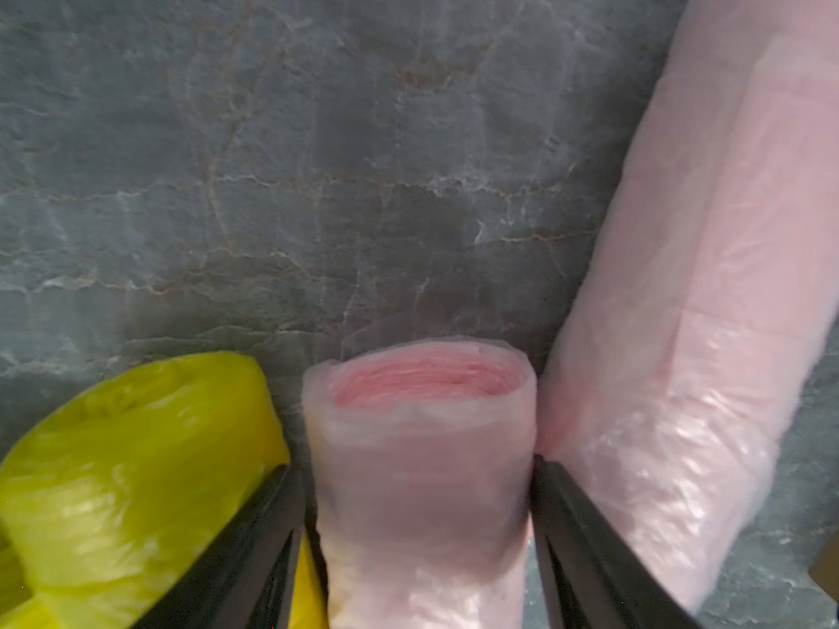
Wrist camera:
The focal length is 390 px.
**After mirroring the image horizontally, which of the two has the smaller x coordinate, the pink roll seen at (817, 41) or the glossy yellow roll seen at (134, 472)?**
the pink roll

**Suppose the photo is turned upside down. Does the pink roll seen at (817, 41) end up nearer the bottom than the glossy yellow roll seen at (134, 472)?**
yes

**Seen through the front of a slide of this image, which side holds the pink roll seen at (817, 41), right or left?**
right

